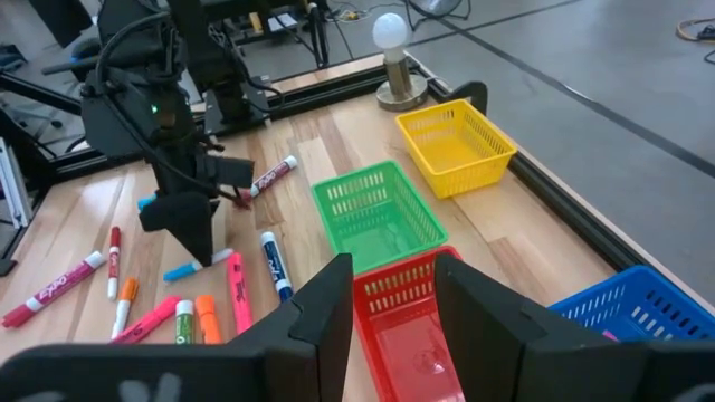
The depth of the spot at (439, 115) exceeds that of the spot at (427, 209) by 16.5 cm.
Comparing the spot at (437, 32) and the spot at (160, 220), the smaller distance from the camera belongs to the spot at (160, 220).
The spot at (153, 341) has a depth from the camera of 38.8 cm.
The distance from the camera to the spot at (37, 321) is 43.2 cm.
